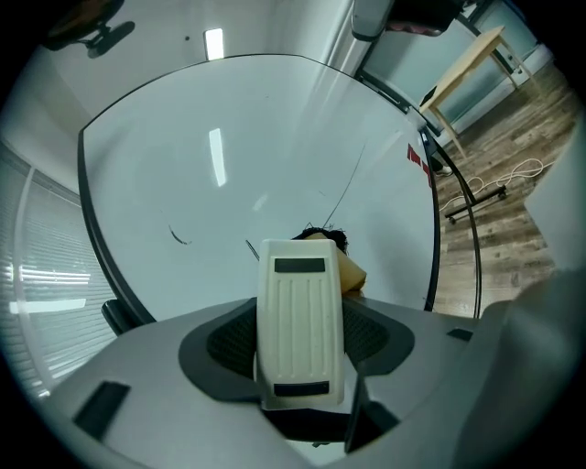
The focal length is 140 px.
(1) Say whether the board @ (x=229, y=155) is located less than 9.7 centimetres from the camera that shot this. Return a boolean.
Solution: false
(2) If I drew a straight line from the eraser @ (x=301, y=311) to the board @ (x=229, y=155), how long would it be? Measure in cm. Just the number.
Solution: 17.5
(3) Which sits in front relative to the camera, the eraser @ (x=301, y=311) or pixel (x=398, y=313)?
Solution: pixel (x=398, y=313)
(4) Which lies at the greater depth: pixel (x=326, y=243) or pixel (x=346, y=172)?
Solution: pixel (x=346, y=172)
(5) Find the depth of pixel (x=281, y=357). Measure in cm. Just the number.
Solution: 6.0
(6) depth check: pixel (x=287, y=219) vs pixel (x=355, y=212), which is farther
Solution: pixel (x=355, y=212)
(7) Pixel (x=301, y=289) — depth? Measure in cm. Just the number.
Solution: 7.6
(8) how far is it pixel (x=355, y=212) to pixel (x=326, y=243)
Measure in cm. Just the number.
Solution: 9.5
